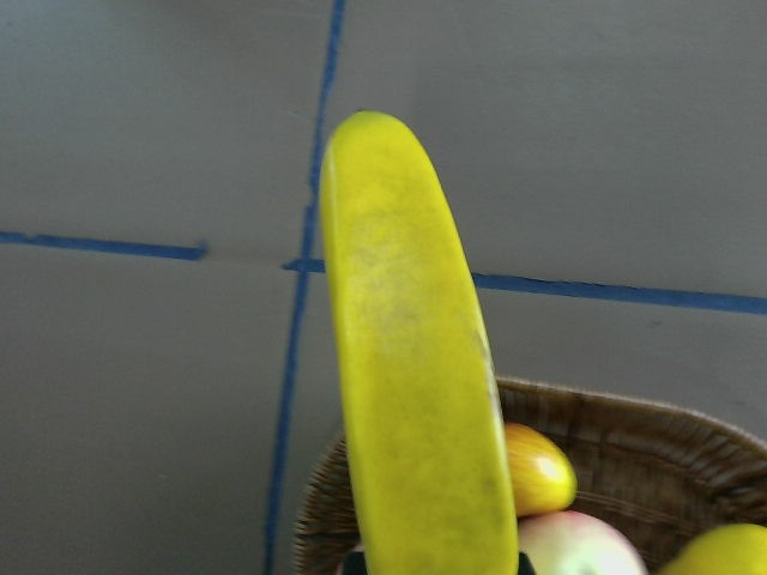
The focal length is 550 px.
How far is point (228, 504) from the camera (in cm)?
41.3
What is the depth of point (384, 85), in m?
0.42
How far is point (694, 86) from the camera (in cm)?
36.5
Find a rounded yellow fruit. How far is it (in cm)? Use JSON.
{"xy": [544, 482], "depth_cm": 30.8}
